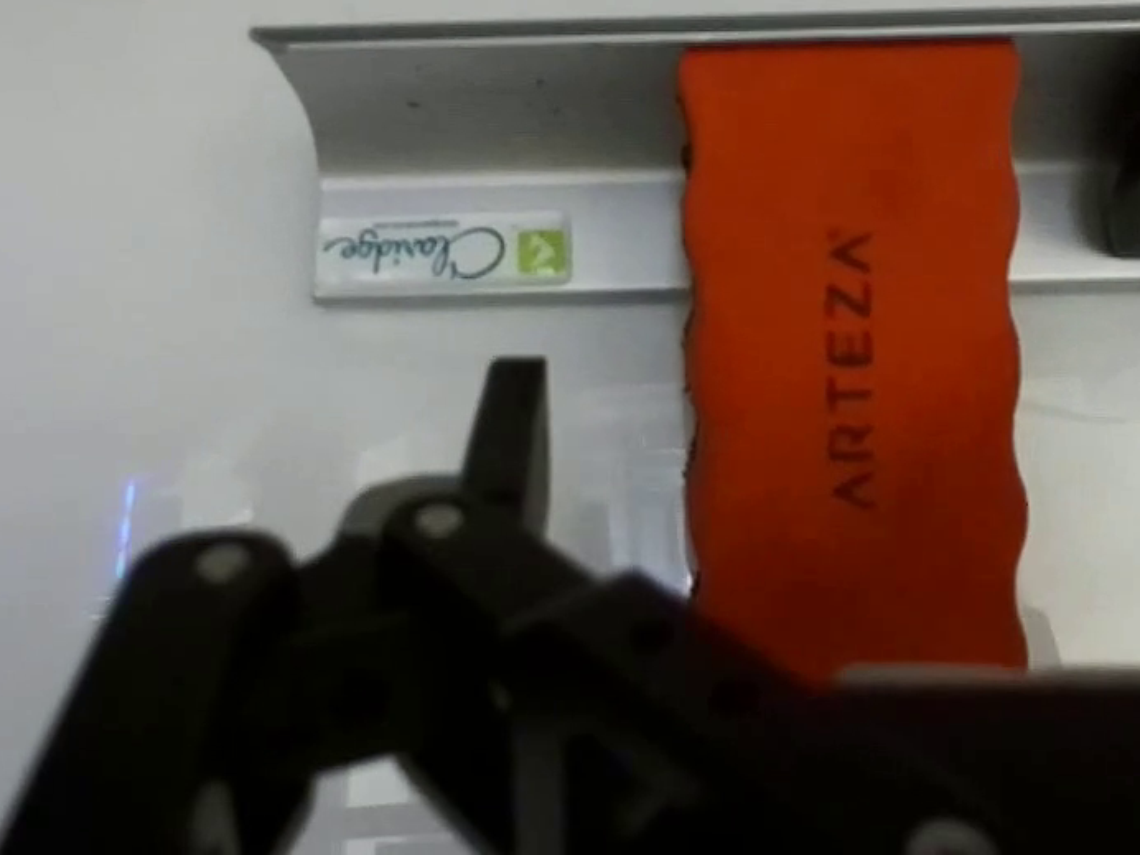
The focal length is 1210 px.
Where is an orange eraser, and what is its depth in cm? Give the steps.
Location: (855, 503)
Edge pixels: (687, 364), (1017, 358)
Size in the image = √((1017 - 687)² + (364 - 358)²) = 330 px
True size ≈ 5.1 cm
Depth = focal length · true size / size in the image = 1210 · 5.1 / 330 = 18.7 cm
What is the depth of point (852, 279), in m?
0.191
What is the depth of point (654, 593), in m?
0.097
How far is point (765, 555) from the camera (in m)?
0.183
